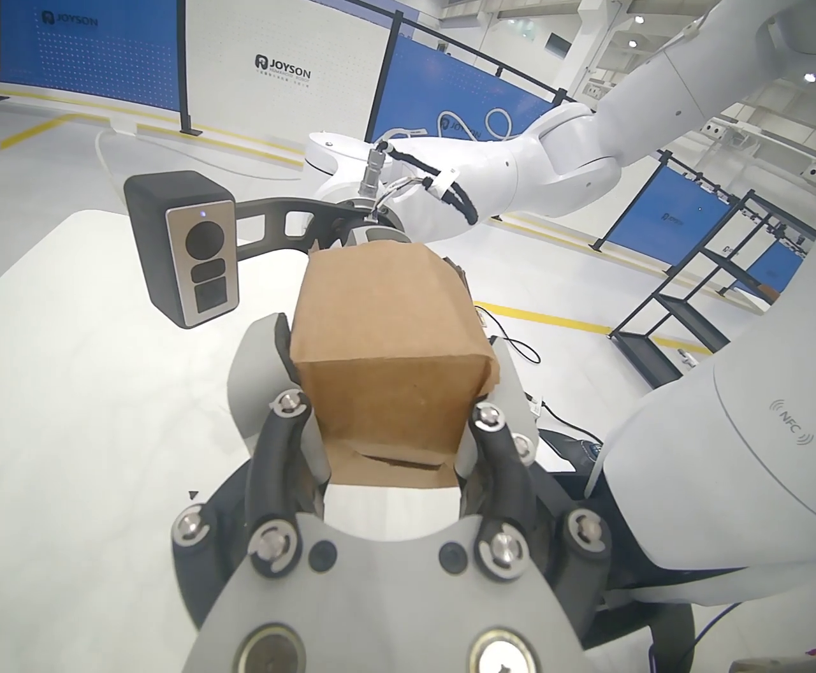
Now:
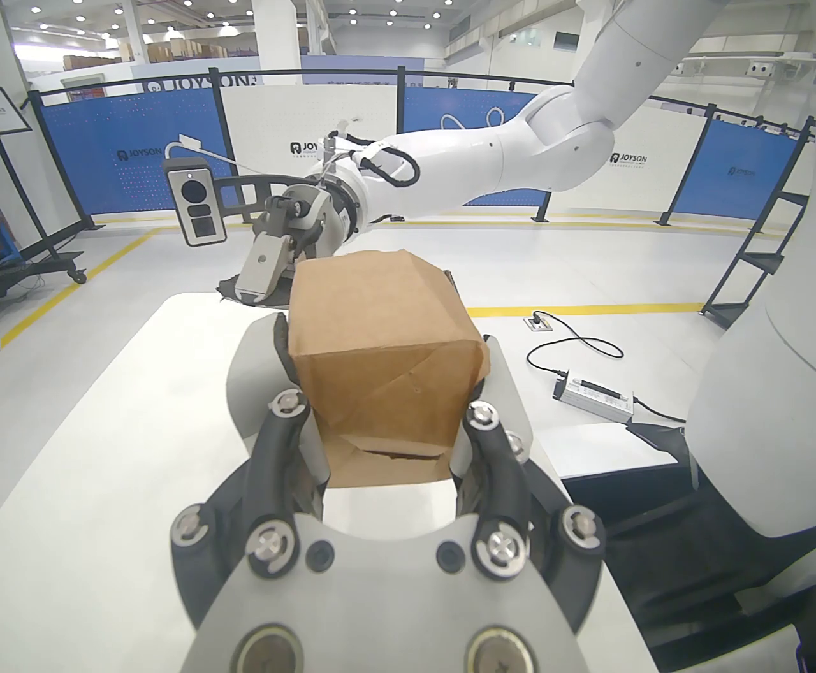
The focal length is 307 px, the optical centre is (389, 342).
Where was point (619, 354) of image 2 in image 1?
[537, 360]
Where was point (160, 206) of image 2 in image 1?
[82, 88]
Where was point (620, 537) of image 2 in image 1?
hidden
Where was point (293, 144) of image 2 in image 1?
[259, 57]
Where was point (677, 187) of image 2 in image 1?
[617, 219]
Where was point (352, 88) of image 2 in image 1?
[340, 16]
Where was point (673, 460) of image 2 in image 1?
[572, 469]
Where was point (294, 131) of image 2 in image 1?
[263, 43]
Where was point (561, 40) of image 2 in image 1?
[553, 42]
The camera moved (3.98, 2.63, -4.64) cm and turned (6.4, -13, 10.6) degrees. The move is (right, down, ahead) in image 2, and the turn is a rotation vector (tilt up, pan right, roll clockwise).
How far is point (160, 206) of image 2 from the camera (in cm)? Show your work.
In image 1: (82, 88)
Lens distortion: too large to triangulate
Depth by eye ≈ 268.6 cm
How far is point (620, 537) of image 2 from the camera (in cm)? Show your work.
In image 1: hidden, so can't triangulate
Depth by eye ≈ 56.7 cm
